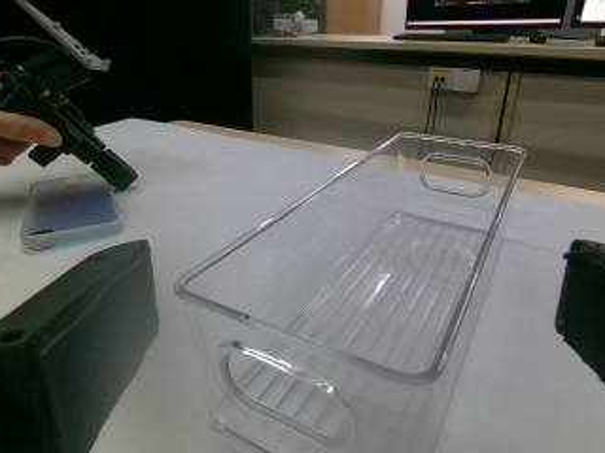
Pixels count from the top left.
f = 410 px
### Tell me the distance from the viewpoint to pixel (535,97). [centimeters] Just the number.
131.0

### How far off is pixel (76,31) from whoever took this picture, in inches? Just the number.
38.5

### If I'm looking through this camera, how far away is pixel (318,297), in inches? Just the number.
10.3

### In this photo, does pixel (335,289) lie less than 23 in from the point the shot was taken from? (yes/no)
yes

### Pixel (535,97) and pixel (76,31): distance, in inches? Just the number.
52.7

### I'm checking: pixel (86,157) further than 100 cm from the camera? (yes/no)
no

